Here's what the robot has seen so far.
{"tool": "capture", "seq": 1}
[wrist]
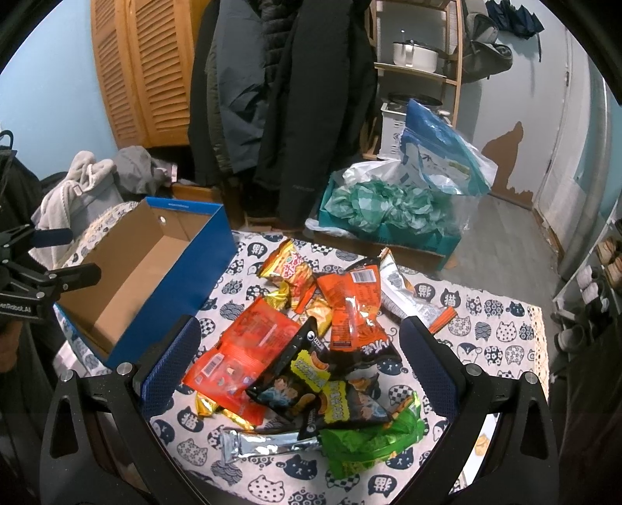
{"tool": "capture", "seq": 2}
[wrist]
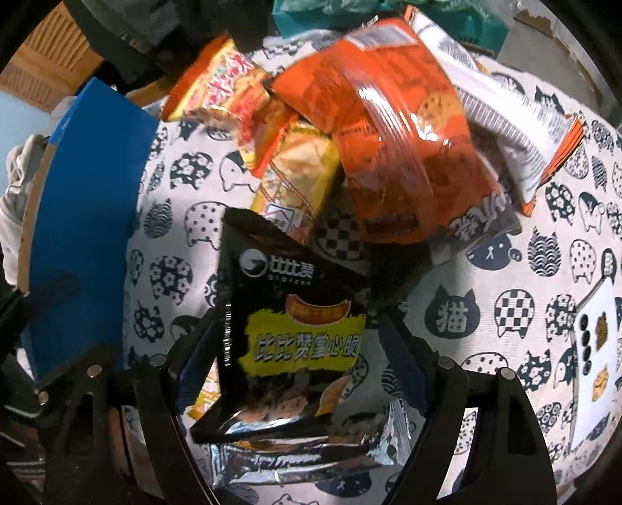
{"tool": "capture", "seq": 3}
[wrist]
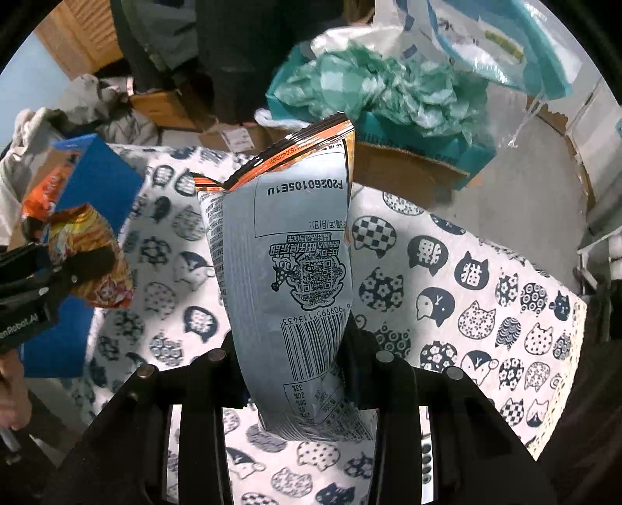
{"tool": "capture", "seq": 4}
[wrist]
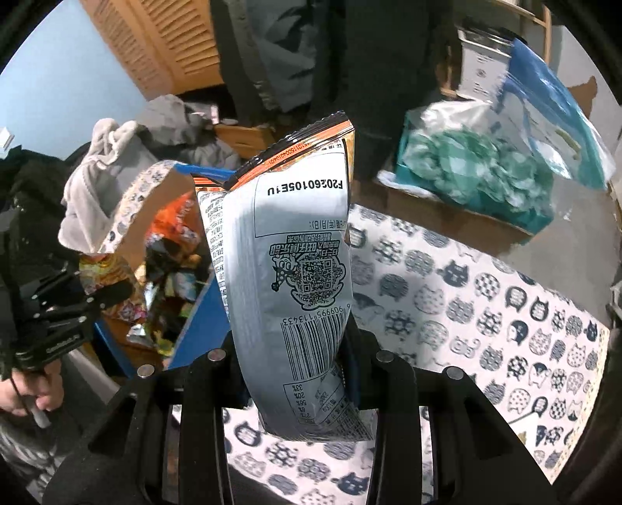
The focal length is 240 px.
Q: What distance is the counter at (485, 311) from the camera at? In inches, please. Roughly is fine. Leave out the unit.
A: 10
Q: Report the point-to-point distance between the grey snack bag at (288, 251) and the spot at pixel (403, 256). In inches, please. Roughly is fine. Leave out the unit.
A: 10
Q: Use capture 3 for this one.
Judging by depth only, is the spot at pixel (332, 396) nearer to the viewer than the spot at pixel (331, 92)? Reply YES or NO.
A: YES
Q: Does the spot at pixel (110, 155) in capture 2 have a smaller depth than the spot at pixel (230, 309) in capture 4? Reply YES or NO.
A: NO
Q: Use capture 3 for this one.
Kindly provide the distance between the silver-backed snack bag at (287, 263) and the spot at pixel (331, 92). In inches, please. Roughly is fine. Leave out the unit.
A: 9
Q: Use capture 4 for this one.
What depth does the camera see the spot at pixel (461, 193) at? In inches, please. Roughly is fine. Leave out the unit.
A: 11
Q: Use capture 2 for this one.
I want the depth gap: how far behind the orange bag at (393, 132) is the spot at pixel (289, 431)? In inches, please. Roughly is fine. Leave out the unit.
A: 1
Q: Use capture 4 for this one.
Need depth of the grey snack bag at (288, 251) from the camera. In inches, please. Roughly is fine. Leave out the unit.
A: 3
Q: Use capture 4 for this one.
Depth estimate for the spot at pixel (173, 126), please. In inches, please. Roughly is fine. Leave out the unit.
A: 28
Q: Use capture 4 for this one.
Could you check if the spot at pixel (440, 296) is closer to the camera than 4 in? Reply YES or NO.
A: NO
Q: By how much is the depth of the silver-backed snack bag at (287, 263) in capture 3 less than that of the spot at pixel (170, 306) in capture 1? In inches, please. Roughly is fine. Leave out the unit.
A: 8
